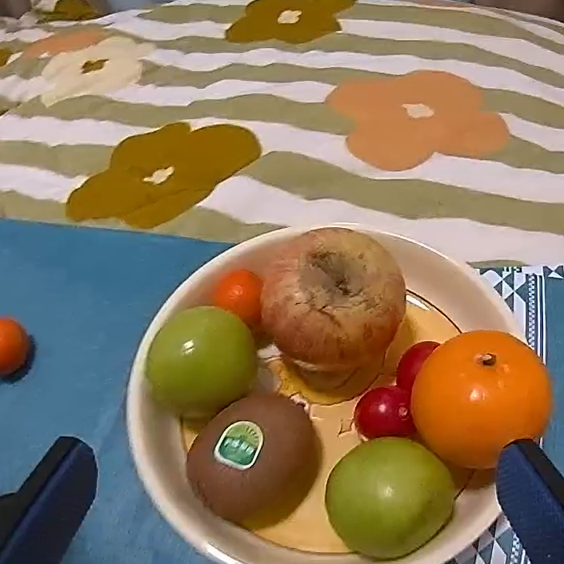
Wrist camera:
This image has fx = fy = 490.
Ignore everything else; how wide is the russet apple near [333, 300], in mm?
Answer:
Somewhere near 67 mm.
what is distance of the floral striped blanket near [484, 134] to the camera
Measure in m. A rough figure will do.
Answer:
It's 0.67 m away.
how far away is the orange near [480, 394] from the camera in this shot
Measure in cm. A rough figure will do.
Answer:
Depth: 18 cm.
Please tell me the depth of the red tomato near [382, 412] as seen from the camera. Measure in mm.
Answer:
Around 213 mm.
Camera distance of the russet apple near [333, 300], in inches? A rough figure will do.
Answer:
Roughly 9 in from the viewpoint.
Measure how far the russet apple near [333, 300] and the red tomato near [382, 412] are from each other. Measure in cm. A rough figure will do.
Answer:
Roughly 5 cm.
